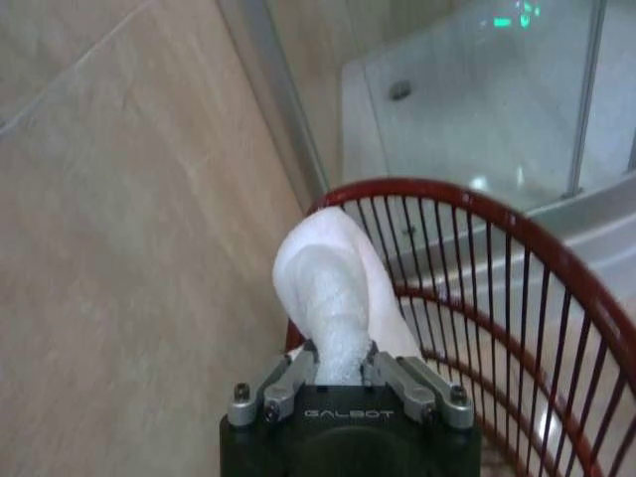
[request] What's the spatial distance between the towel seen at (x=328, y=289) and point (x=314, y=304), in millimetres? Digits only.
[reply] 10
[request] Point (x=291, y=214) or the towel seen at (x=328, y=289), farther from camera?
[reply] point (x=291, y=214)
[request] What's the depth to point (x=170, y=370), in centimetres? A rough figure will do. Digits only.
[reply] 19
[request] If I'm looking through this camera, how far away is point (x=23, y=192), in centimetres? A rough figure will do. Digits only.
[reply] 13
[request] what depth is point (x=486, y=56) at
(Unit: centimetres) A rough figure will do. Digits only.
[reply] 39
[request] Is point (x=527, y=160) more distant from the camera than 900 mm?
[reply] No.
